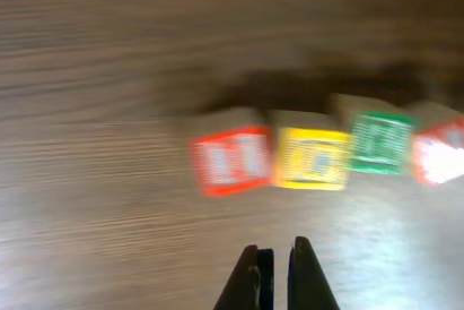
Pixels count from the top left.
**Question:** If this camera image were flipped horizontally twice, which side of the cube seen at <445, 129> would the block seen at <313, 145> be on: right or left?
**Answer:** left

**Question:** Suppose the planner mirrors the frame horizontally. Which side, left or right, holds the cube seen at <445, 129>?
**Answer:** left

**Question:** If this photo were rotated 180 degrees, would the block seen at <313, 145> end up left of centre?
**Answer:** yes

